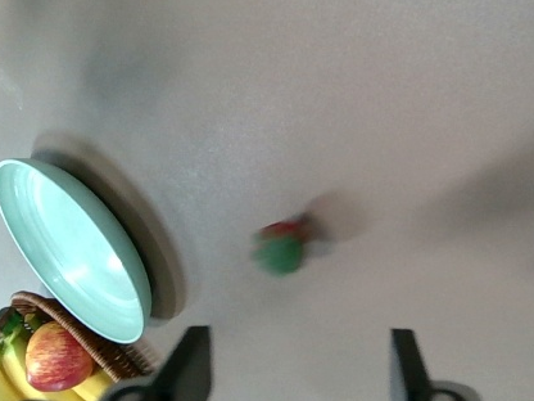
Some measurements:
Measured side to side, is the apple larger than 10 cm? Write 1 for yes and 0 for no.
0

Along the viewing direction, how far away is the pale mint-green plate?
about 46.4 cm

